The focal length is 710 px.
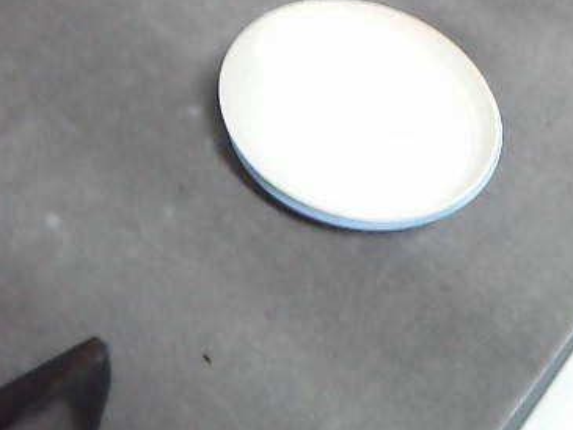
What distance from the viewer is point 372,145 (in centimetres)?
50.6

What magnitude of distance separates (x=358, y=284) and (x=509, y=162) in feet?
0.53

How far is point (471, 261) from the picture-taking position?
47.1cm

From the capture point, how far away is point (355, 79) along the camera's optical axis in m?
0.54

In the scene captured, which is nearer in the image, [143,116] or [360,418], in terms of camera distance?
[360,418]

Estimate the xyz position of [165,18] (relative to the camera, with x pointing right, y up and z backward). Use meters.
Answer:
(-0.096, 0.158, -0.580)

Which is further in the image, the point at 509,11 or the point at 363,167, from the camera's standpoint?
the point at 509,11

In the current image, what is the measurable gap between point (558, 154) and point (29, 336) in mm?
382

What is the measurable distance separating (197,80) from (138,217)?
12.6 cm

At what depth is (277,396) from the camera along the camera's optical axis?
0.42 meters

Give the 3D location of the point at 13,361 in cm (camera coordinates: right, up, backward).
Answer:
(-14.9, -8.1, -42.3)

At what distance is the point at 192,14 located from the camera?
583 millimetres

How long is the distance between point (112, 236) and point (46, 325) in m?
0.07

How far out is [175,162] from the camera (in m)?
0.50

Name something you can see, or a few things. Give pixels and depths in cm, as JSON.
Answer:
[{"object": "white plate", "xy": [361, 112], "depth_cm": 52.3}]

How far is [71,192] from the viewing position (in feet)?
1.59

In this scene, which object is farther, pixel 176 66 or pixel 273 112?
pixel 176 66

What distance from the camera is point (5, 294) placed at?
0.45 meters
